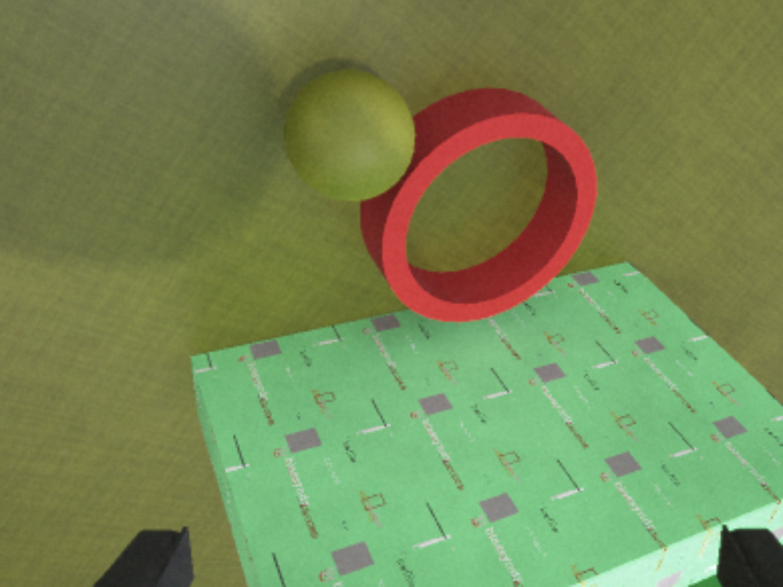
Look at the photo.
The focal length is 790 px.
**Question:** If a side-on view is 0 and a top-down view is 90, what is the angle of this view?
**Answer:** Roughly 47 degrees

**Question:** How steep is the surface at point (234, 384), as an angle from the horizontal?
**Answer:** Roughly 90 degrees

